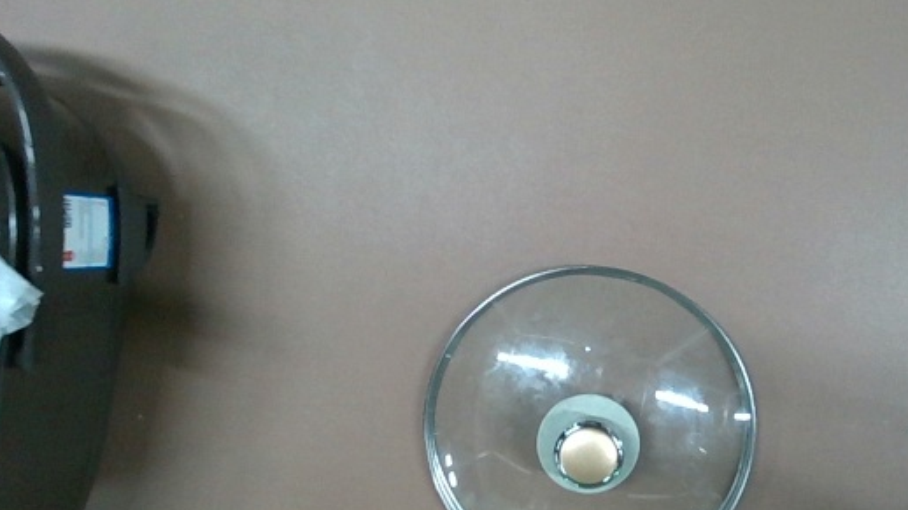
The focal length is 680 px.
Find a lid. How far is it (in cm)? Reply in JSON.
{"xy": [591, 414], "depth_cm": 45.7}
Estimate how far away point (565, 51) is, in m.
0.472
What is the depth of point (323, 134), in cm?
48.9
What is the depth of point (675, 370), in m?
0.490
